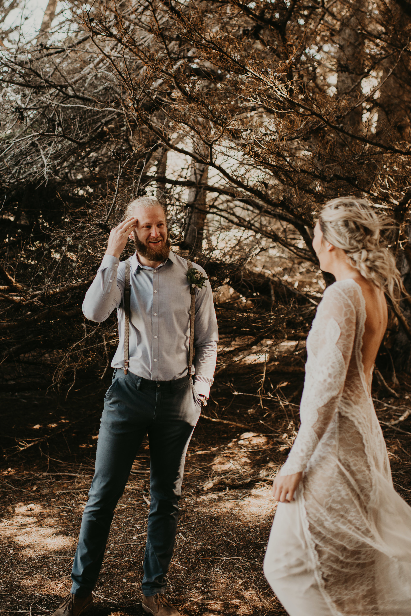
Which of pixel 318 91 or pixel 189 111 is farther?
pixel 318 91

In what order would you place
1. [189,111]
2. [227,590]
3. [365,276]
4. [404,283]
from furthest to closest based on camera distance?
[404,283] > [189,111] > [227,590] > [365,276]

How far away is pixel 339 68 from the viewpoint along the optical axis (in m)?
5.87

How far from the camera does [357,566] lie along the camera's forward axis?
1.76m

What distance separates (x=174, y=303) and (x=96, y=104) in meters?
3.99

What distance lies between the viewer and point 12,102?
5590mm

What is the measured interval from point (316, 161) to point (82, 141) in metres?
2.60

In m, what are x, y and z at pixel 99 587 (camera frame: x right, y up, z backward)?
(-0.64, -1.70, -2.79)

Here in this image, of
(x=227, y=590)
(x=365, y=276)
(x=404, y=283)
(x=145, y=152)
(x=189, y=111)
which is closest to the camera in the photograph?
(x=365, y=276)

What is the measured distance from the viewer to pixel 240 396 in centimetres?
656

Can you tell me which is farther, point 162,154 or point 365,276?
point 162,154

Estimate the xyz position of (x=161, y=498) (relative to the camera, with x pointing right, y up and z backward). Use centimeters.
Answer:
(-24, -104, -251)

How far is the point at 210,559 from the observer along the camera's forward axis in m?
3.12

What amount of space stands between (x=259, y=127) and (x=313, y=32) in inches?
74.7

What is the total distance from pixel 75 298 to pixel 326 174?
268cm

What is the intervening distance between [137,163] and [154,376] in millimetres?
3309

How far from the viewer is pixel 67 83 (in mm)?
5531

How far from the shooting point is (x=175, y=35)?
5.27m

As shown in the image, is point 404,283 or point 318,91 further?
point 404,283

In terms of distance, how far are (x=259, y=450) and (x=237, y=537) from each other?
1.69 metres

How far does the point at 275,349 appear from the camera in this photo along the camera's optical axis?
5676 mm

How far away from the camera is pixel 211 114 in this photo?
3885 mm

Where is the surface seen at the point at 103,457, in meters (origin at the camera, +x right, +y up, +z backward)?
(-0.53, -0.78, -2.40)
